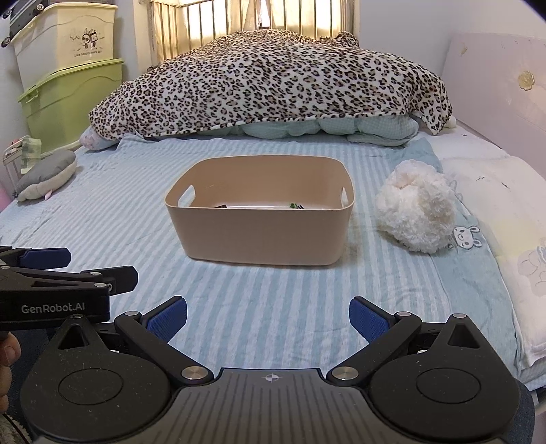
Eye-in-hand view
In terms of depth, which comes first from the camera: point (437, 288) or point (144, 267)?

point (437, 288)

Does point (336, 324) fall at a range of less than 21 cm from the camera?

No.

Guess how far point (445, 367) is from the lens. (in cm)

5.1

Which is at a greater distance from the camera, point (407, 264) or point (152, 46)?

point (152, 46)

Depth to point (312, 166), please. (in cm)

47.5

